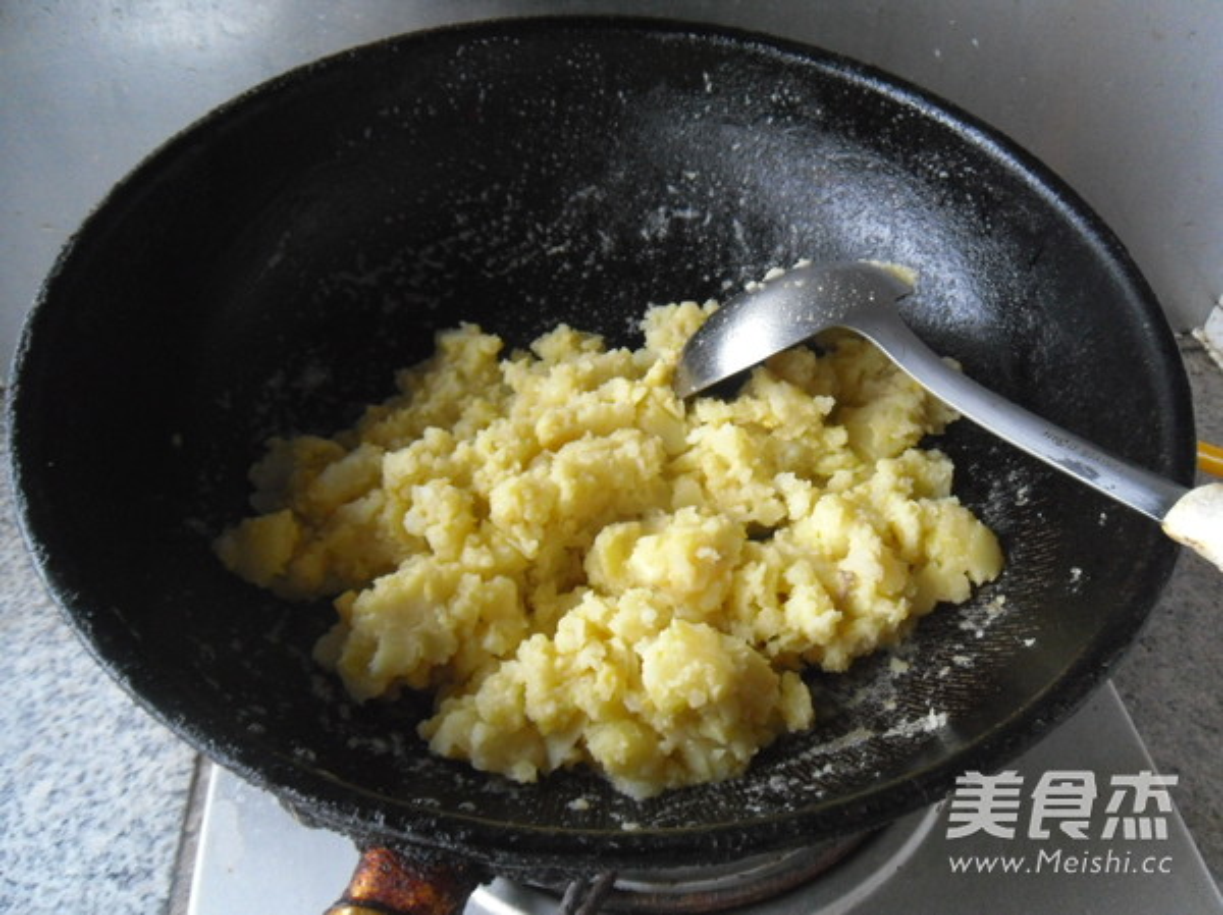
depth to the spoon handle @ (1020, 420) - 432 mm
depth to the metal spoon - 443 mm
depth to the mashed potato - 450 mm
